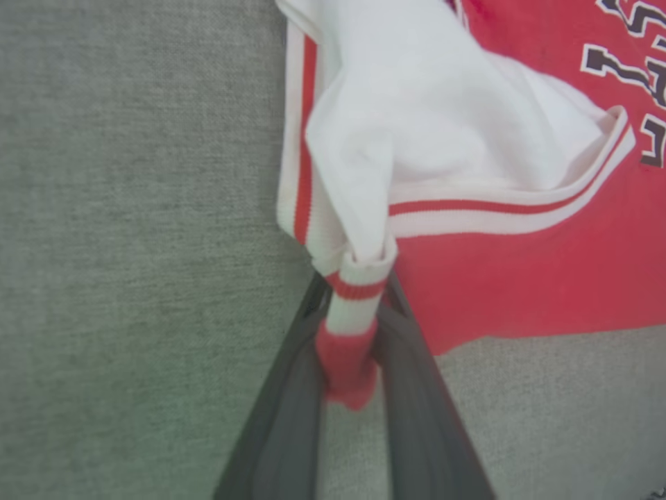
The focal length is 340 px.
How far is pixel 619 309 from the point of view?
0.472ft

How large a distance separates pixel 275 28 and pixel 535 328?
0.150 m

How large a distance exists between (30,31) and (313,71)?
0.079m

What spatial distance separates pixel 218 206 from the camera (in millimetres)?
107

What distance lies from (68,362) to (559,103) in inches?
6.89

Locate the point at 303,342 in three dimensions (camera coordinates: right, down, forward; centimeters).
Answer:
(-0.6, 1.9, 7.1)

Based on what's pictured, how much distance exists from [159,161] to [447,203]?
0.286ft

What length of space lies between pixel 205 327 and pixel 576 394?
16.2cm

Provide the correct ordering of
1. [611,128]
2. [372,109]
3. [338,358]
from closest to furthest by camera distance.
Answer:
[338,358]
[372,109]
[611,128]

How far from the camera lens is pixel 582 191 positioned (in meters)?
0.111

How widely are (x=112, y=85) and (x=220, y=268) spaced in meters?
0.061

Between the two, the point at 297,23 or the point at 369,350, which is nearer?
the point at 369,350

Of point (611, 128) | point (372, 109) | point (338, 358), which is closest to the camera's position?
point (338, 358)

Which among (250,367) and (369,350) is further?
(250,367)

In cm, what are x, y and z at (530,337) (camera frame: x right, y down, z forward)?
(8.3, 3.7, 13.6)

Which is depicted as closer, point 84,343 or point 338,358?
point 338,358

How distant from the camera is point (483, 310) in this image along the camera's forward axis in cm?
12.6

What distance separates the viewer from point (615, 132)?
115 mm

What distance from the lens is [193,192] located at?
10.6cm

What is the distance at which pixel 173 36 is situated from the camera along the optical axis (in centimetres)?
10.4

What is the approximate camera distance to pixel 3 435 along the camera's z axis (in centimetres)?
9.9

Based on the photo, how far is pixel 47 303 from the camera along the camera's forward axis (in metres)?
0.100

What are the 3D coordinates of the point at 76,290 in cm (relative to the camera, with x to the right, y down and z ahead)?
(-7.1, 1.1, 10.1)
